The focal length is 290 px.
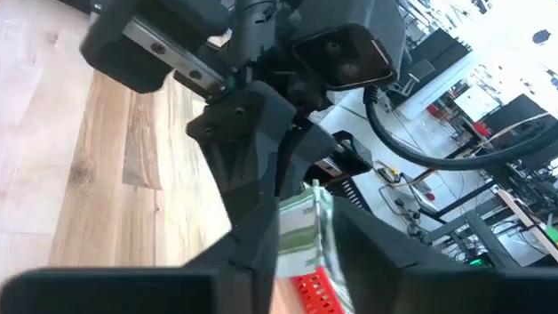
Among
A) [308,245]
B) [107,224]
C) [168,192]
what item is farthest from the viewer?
[168,192]

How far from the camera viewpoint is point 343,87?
175 mm

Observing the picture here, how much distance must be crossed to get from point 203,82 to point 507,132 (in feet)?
11.308

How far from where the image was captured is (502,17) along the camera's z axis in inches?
169.62

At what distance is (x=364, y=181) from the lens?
9.755ft

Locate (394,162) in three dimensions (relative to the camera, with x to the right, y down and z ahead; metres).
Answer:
(1.501, 0.070, 3.734)

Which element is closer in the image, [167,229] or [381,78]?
[381,78]

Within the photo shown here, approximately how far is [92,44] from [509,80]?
586.5cm

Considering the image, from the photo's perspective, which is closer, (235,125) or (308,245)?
(308,245)

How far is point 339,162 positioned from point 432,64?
5564 mm

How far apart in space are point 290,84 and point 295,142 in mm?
34

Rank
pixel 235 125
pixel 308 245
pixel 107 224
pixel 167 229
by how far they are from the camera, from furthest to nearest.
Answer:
pixel 167 229, pixel 107 224, pixel 235 125, pixel 308 245

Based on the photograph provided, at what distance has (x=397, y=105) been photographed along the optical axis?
17.988 feet

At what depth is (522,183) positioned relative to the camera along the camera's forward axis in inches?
106.83

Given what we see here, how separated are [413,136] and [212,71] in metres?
5.482

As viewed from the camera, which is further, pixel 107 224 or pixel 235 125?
pixel 107 224

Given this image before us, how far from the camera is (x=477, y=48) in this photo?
15.029 ft

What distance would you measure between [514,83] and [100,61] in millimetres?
5860

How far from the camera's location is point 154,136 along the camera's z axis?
0.346m

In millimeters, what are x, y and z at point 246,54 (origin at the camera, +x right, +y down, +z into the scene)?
(-17, -54, 152)

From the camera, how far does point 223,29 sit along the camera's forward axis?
0.390 feet

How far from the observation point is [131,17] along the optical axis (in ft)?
0.380

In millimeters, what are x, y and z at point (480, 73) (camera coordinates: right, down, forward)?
(3288, -1364, 4690)
